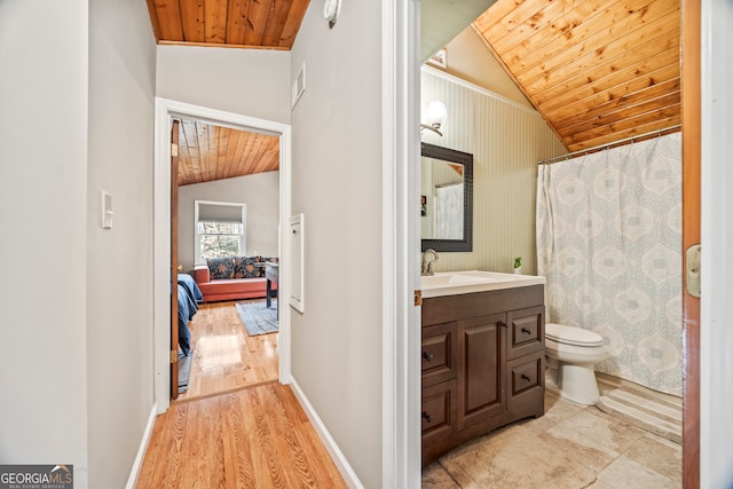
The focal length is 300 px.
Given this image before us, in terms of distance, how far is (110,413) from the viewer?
3.39 feet

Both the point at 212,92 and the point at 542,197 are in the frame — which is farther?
the point at 542,197

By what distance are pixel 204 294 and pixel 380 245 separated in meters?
5.08

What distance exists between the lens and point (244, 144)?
4.24 m

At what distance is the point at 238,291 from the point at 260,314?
1.25m

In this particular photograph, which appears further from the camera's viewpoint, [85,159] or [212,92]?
[212,92]

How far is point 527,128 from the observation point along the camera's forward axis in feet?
9.50

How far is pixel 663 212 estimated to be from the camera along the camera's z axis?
2.17 meters

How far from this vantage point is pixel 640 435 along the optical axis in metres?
1.71

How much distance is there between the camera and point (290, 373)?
2311 millimetres

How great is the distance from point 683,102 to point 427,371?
1.25 m

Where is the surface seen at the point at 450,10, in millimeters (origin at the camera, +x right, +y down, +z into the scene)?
(441, -1223, 1567)

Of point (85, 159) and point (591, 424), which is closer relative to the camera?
point (85, 159)

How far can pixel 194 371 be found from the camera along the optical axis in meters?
2.50

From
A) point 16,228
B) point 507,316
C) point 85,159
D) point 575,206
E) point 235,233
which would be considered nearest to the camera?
point 16,228

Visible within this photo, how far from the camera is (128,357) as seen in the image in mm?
1303

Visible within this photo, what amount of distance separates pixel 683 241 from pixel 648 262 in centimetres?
246

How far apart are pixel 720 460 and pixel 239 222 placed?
7196mm

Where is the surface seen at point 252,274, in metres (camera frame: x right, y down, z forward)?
(-2.30, 0.60, 6.04)

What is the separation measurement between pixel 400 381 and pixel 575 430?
1444 millimetres

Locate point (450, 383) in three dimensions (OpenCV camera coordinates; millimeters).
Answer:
(407, 670, 1448)

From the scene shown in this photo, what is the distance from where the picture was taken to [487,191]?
260cm

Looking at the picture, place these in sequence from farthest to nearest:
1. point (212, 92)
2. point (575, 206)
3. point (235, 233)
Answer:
point (235, 233), point (575, 206), point (212, 92)
